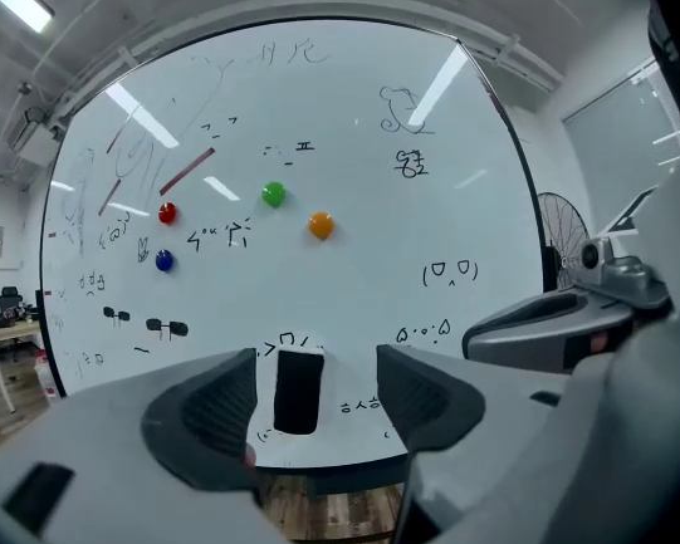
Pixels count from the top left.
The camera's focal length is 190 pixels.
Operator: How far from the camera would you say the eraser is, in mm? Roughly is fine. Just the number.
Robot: 198
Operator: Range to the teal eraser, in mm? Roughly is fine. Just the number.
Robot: Not in frame.
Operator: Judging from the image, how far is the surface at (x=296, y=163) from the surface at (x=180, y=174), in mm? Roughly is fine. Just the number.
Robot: 176
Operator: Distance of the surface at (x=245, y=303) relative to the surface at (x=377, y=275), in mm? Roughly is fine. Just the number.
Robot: 166
